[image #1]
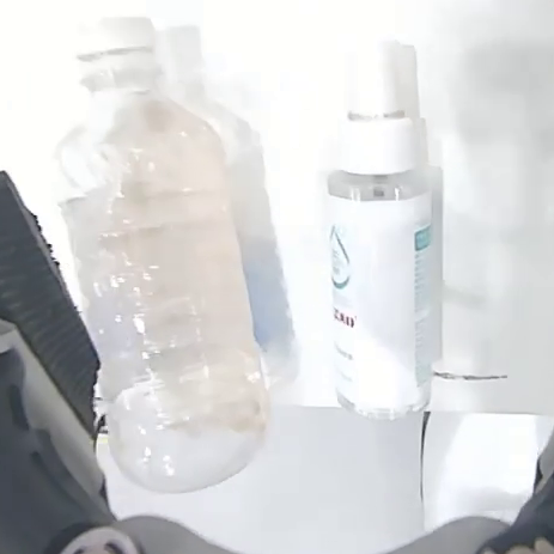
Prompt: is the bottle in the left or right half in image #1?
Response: left

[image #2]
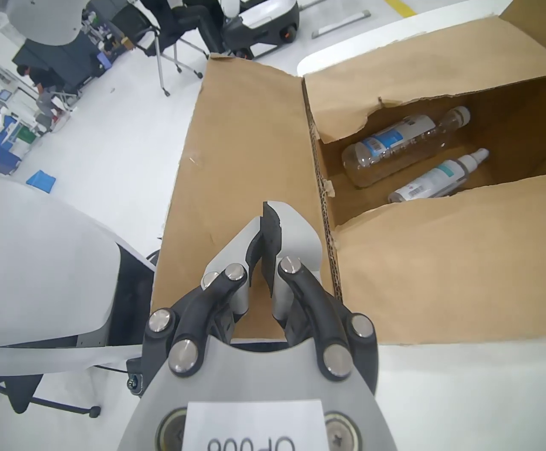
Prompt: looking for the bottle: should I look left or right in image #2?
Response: right

